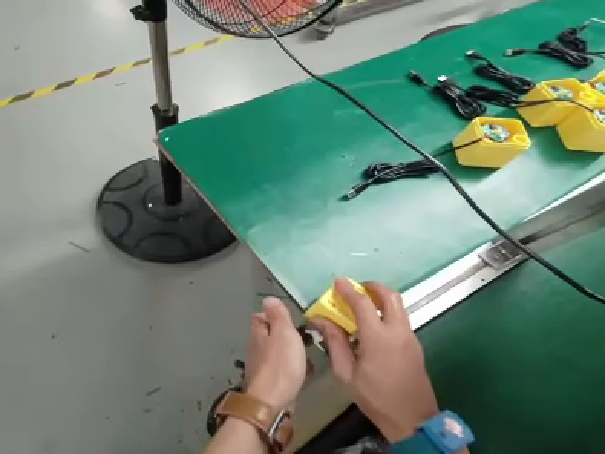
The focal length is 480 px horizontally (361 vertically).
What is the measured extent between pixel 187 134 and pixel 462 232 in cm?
39.0

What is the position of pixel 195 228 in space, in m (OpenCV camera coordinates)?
(-0.301, 0.005, 1.348)

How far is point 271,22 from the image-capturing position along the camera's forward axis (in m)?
0.56

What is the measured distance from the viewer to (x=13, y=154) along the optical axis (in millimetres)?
1471

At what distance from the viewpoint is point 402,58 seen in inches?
30.60

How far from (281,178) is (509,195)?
0.32 m

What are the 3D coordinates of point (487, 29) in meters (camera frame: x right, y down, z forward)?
(0.344, -0.478, 0.859)

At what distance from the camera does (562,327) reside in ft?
2.09

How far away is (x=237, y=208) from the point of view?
60.5 centimetres

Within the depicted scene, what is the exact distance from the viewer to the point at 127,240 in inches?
51.80

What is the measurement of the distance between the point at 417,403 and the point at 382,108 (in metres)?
0.48

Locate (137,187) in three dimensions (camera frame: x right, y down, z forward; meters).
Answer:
(-0.493, -0.151, 1.382)

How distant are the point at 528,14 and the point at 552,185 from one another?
49.3 cm

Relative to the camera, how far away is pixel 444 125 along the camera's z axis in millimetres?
720

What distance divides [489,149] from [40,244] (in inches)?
47.81

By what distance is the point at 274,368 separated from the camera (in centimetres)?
46.0

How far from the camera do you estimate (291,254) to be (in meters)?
0.59
